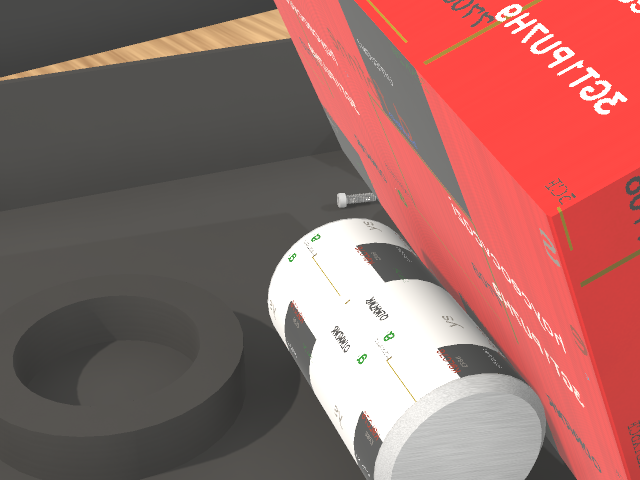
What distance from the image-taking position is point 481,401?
382mm

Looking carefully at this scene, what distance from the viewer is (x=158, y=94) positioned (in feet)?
2.021

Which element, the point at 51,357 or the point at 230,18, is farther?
the point at 230,18

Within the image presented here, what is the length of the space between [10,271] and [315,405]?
0.184 m

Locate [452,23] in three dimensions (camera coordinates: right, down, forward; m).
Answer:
(0.035, -0.058, 0.306)

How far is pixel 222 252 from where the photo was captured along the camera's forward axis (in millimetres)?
577

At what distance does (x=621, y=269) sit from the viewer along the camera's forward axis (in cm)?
26.6

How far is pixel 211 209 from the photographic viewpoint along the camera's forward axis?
2.018ft

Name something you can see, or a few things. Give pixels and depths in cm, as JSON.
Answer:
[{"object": "can", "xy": [401, 361], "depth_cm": 39.4}]

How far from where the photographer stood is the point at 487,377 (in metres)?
0.382

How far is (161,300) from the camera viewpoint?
0.497 m

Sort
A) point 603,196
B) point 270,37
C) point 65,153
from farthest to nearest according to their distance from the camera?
point 270,37 > point 65,153 > point 603,196

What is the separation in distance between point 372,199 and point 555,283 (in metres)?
0.342

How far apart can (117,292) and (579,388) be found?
24.6 cm

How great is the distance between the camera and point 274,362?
1.633 feet

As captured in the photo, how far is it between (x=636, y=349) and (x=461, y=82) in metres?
0.080

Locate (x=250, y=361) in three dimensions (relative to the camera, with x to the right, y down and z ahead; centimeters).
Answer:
(-3.0, 5.3, 49.8)

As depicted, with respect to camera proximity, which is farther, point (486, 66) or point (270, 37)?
point (270, 37)
